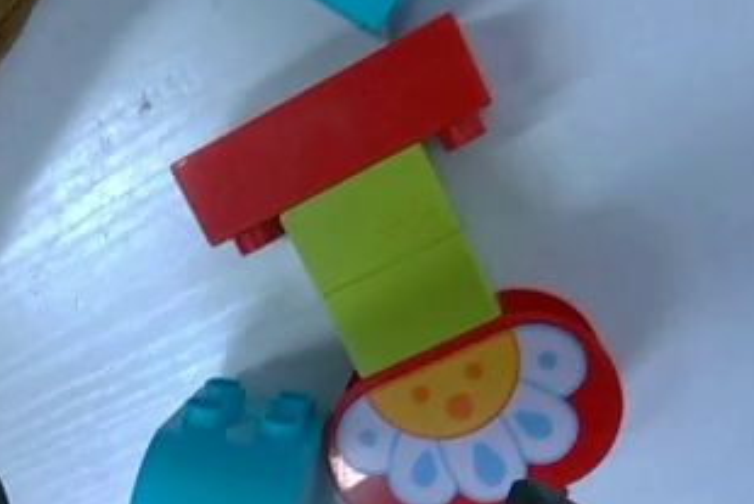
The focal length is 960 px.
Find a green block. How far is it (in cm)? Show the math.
Location: (387, 213)
Edge pixels: (300, 255), (440, 187)
Span in the image = √((440 − 300)² + (255 − 187)²) = 156 px
Physical span ≈ 3.1 cm
Depth = focal length × physical span ÷ span in the image = 960 × 3.1 ÷ 156 = 19.1 cm
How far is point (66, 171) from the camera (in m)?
0.233
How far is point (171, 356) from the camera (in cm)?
24.1
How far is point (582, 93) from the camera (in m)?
0.207
